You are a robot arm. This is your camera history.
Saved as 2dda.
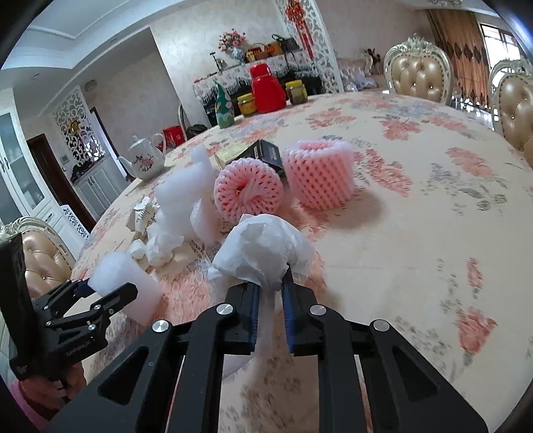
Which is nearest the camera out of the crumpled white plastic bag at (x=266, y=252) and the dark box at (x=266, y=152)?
The crumpled white plastic bag.
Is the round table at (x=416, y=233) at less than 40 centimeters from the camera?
Yes.
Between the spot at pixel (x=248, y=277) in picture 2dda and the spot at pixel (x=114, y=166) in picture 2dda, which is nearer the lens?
The spot at pixel (x=248, y=277) in picture 2dda.
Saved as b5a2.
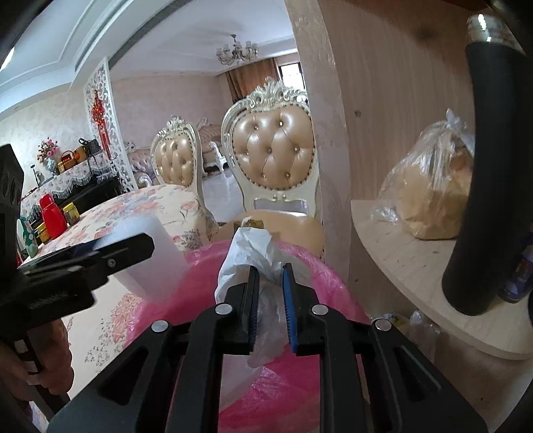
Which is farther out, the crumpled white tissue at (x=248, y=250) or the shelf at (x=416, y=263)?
The shelf.
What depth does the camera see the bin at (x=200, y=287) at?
25.5 centimeters.
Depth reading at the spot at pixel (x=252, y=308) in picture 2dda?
8.3 centimeters.
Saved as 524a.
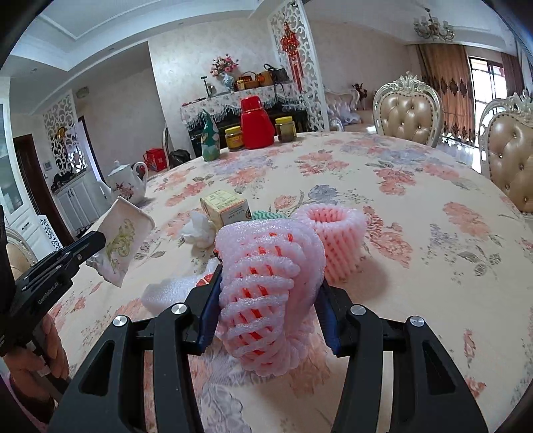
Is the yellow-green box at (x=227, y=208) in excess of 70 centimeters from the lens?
No.
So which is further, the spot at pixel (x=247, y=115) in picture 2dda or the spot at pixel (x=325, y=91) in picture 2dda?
The spot at pixel (x=325, y=91) in picture 2dda.
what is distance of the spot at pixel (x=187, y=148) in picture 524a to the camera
252.0 centimeters.
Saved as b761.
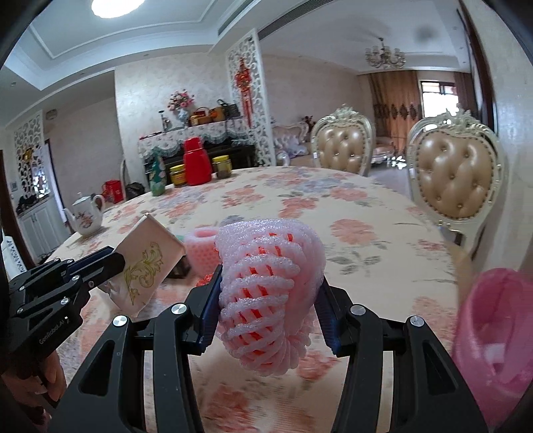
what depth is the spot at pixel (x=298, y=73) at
337.6 centimeters.
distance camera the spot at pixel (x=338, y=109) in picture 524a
284.2 centimeters.
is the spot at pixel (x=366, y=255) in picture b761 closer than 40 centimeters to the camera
Yes.
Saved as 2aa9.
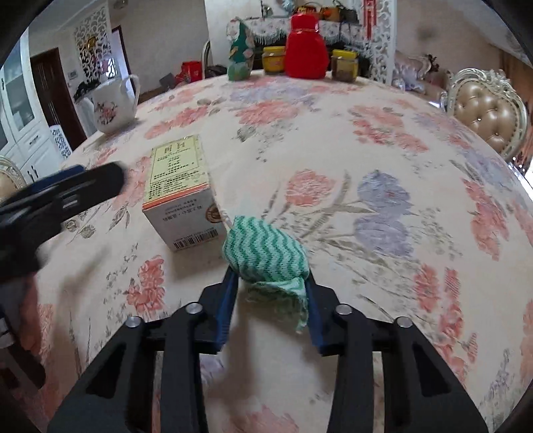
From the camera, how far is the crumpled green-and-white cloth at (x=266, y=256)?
10.7 centimeters.
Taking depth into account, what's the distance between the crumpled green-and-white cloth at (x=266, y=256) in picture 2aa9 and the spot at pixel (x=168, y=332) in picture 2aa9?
6.3 centimeters.
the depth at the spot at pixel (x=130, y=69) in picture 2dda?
242.0 centimeters.
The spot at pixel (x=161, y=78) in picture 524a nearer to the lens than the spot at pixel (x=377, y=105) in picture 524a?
No.
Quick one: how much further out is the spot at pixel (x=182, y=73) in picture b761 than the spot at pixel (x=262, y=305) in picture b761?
225.0 centimeters.
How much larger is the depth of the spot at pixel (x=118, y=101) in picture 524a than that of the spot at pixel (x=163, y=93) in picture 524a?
47.4 centimeters.
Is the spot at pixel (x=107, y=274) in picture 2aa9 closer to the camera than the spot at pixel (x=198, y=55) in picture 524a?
Yes.
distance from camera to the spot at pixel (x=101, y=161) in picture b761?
275.4 centimeters.
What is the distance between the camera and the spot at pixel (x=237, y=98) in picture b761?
271.1 centimeters.
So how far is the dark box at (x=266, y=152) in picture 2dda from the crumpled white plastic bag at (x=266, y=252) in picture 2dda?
18.8 centimeters.
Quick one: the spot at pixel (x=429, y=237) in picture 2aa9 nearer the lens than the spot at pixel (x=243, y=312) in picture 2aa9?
No.
